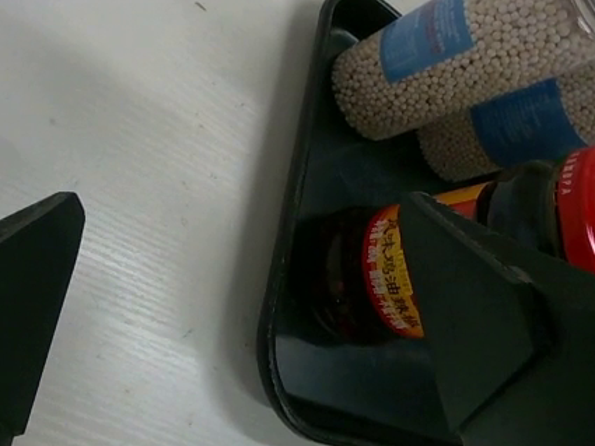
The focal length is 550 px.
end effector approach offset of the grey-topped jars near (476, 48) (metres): 0.105
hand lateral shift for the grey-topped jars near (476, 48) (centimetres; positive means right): +10.3
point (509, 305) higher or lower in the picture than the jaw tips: lower
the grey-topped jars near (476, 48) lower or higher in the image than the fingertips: higher
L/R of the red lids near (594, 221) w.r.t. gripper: right
